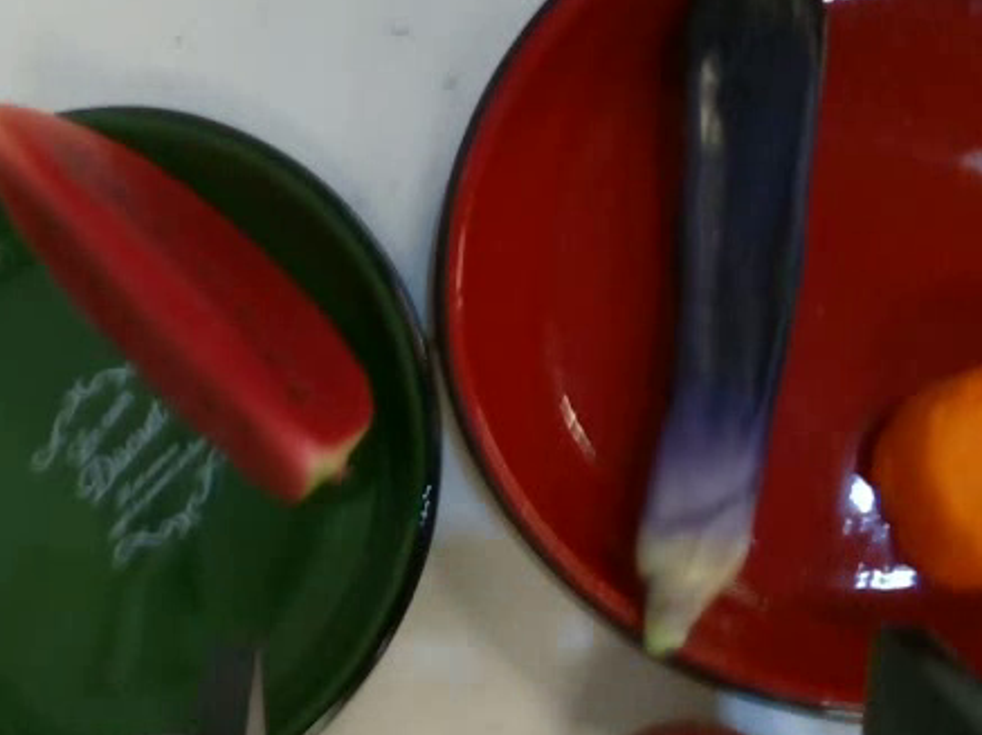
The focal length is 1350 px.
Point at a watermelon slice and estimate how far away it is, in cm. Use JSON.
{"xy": [212, 324], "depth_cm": 37.5}
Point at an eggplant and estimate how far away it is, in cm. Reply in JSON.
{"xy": [758, 14], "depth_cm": 38.7}
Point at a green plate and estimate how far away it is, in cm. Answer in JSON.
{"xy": [23, 560], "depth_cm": 46.1}
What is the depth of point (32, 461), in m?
0.463
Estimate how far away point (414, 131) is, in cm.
44.6
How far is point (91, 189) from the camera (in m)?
0.391
